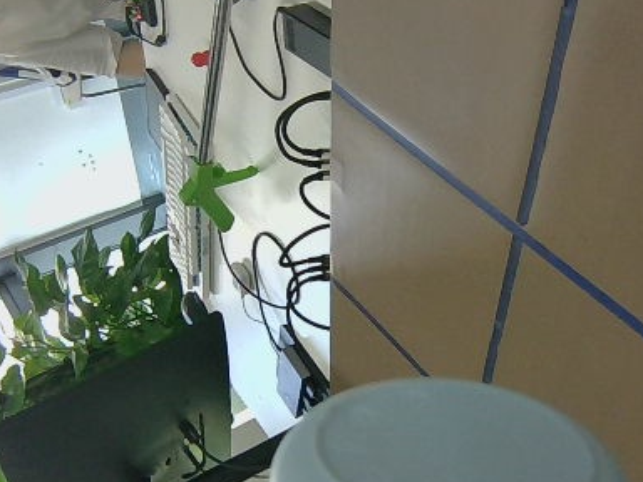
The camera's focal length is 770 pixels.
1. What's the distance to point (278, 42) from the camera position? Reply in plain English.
The picture puts point (278, 42) at a depth of 89.2 cm.
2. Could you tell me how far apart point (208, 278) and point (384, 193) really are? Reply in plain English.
The estimated distance from point (384, 193) to point (208, 278) is 84.2 cm.
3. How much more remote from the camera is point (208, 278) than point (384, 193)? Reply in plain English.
Along the viewing axis, point (208, 278) lies beyond point (384, 193) by 79.0 cm.
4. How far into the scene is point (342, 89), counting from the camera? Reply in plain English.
Point (342, 89) appears at a camera distance of 67.8 cm.
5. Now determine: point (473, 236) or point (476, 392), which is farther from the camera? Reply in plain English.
Comparing point (476, 392) and point (473, 236), the more distant object is point (473, 236).
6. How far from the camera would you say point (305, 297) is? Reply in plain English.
As far as I can tell, point (305, 297) is 103.6 cm from the camera.
